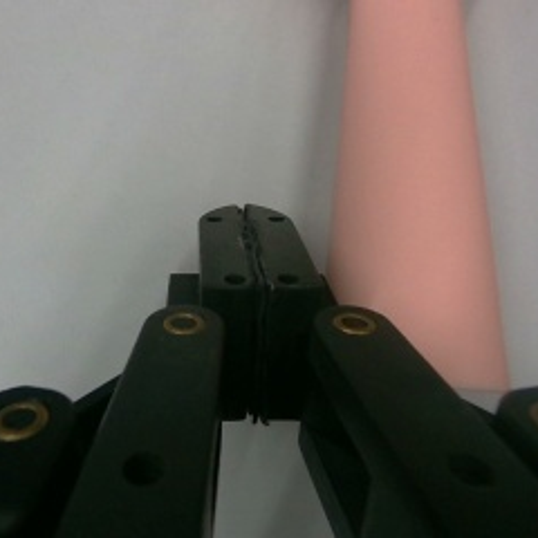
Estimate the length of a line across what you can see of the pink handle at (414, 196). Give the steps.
Actual size ≈ 2.7 cm
Edge pixels: (335, 206), (482, 188)
Apparent size = √((482 - 335)² + (206 - 188)²) = 148 px
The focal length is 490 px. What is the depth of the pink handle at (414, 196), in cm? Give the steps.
Depth = focal length · actual size / apparent size = 490 · 2.7 / 148 = 8.9 cm
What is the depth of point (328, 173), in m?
0.114
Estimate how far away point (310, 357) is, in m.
0.077
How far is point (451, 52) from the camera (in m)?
0.098
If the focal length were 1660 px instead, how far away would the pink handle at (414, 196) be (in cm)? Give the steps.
Depth = focal length · actual size / apparent size = 1660 · 2.7 / 148 = 30.3 cm
